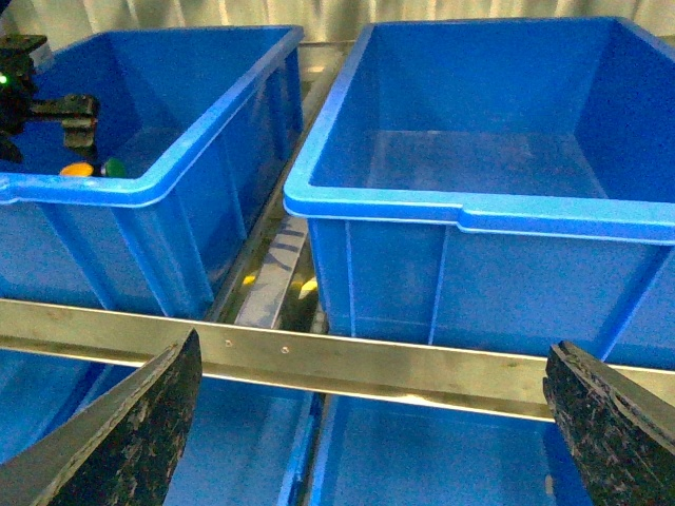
Between the metal rail at (263, 347) and the empty box at (474, 216), the one more in the foreground is the empty box.
Comparing how far the spot at (602, 422) and the spot at (310, 152) are from the camera, the nearer is the spot at (602, 422).
Looking through the camera, the spot at (87, 472) is about 6.2 cm away.
From where the picture was taken, the spot at (143, 388) is about 7.7 cm away.
In the depth comparison of the spot at (189, 417) and the spot at (473, 333), the closer one is the spot at (189, 417).
Along the camera's viewing axis, the spot at (366, 217) is 27.2 cm out.
